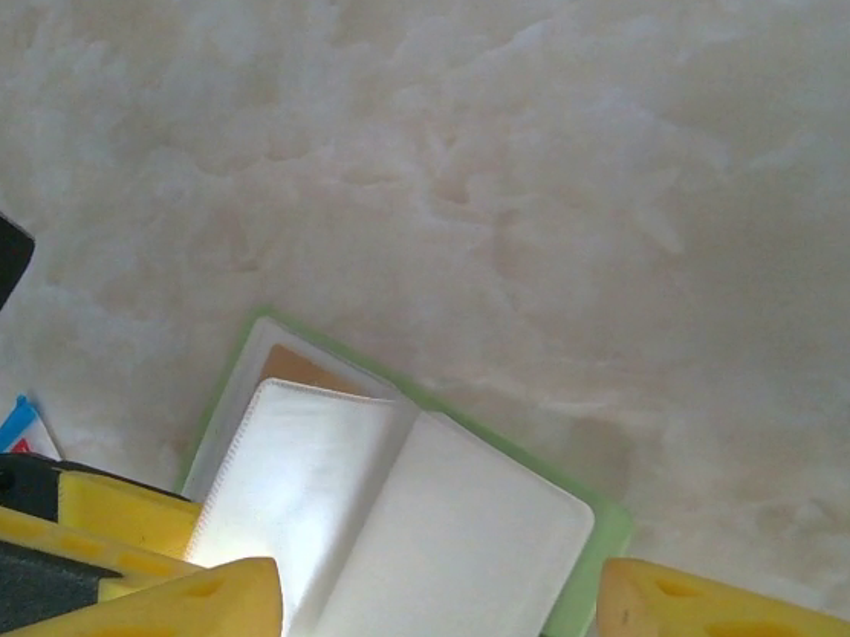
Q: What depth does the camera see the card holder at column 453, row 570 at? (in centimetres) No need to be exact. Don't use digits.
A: seventeen centimetres
